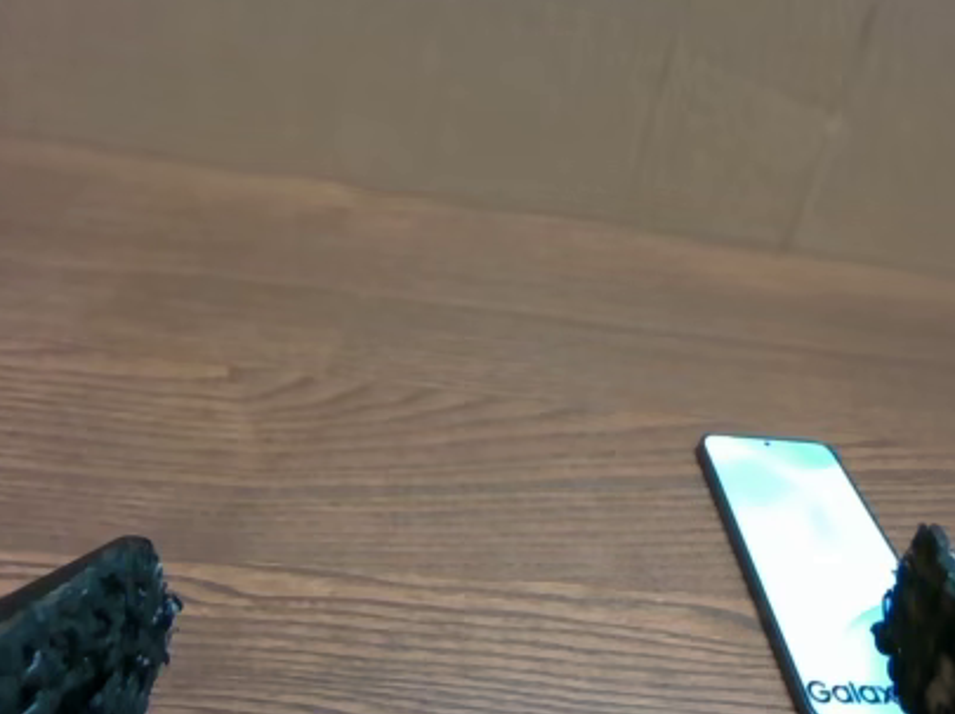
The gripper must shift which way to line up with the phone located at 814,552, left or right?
Looks like right.
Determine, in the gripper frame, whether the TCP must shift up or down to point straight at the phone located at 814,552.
It's down.
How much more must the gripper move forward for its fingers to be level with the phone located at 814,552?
Still 186mm.
